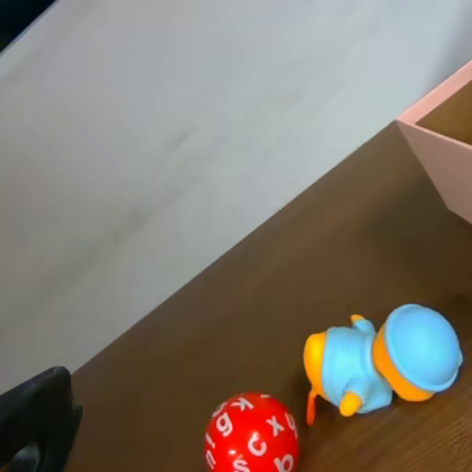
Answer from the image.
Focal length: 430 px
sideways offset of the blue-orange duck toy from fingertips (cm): 5.4 right
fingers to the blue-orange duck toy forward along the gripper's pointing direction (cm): 14.2
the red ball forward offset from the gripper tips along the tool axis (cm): 11.4
